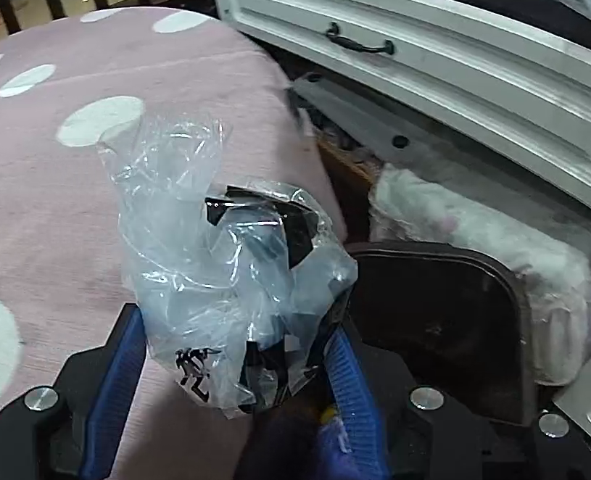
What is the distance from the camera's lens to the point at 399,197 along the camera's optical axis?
0.61 meters

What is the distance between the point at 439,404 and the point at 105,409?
0.06 meters

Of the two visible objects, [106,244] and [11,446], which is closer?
[11,446]

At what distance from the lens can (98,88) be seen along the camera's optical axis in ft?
1.14

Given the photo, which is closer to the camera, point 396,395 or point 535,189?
point 396,395

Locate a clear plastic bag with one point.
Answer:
(228,272)

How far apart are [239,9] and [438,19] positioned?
1.397 feet

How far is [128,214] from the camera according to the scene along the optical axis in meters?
0.12

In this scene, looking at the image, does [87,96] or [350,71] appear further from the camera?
[350,71]

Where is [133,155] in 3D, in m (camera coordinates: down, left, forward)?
(-0.025, 0.047, 0.123)

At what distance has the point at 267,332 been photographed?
0.349 ft

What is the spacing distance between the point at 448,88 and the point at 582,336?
32.5 centimetres

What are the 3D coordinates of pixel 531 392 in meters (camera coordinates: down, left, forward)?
(0.118, -0.183, 0.294)

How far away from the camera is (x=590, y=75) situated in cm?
30.2

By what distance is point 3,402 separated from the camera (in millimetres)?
152

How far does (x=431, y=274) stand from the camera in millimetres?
415

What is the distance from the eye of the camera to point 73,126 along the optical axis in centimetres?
30.3

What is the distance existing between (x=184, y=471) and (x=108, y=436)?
0.369 feet

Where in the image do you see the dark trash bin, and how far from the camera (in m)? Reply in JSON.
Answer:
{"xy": [445, 316], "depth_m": 0.448}
